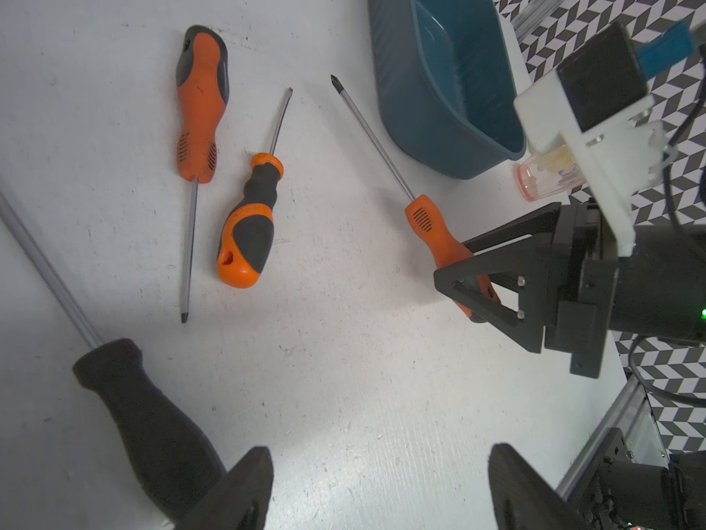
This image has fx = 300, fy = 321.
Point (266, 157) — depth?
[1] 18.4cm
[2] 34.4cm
1
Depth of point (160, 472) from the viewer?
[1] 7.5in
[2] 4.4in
2
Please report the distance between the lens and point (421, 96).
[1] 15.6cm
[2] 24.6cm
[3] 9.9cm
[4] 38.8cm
2
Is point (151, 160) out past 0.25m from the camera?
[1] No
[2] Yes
1
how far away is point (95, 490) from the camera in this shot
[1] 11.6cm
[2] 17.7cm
1
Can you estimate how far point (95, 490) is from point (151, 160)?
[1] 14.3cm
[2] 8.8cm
1
